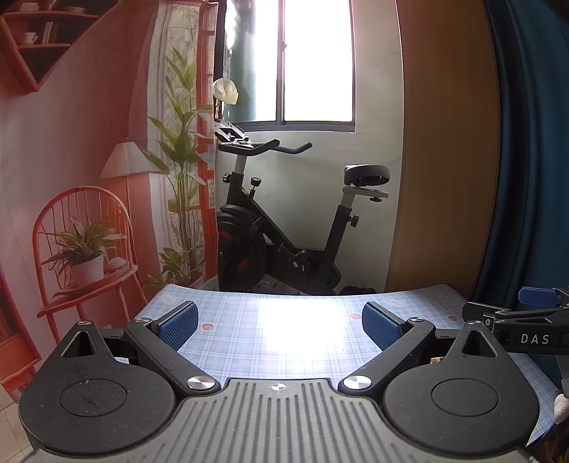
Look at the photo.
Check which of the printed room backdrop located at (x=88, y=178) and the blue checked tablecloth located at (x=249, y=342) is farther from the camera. printed room backdrop
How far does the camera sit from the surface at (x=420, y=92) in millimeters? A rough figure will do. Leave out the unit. 608
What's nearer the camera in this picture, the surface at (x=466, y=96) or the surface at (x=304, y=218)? surface at (x=466, y=96)
